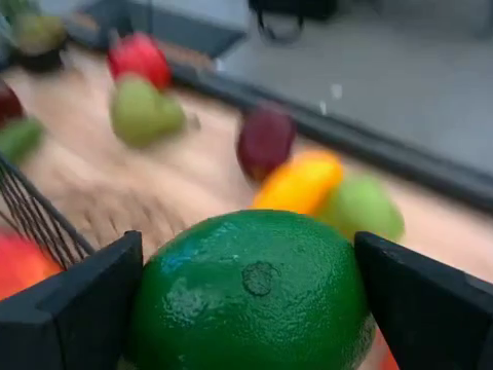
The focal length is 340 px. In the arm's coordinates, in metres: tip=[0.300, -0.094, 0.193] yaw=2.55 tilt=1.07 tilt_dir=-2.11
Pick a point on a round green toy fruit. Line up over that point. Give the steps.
Round green toy fruit: at (249, 291)
Where the gripper would land: (254, 243)
Gap right in the image: about -0.002 m
Gap up in the image: about -0.023 m
Image right, in the arm's axes = (cos(yaw), sin(yaw)) = (cos(2.55), sin(2.55)) = (-0.830, 0.558)
Image up, in the arm's axes = (-sin(yaw), cos(yaw)) = (-0.558, -0.830)
Move = gap right * image right + gap up * image up = -0.002 * (-0.830, 0.558) + (-0.023) * (-0.558, -0.830) = (0.014, 0.018) m
New position = tip + move = (0.300, -0.094) + (0.014, 0.018) = (0.314, -0.076) m
Length of the move = sqrt(0.014^2 + 0.018^2) = 0.023 m
Lined up already (within 0.02 m)? 0.023 >= 0.02, so no
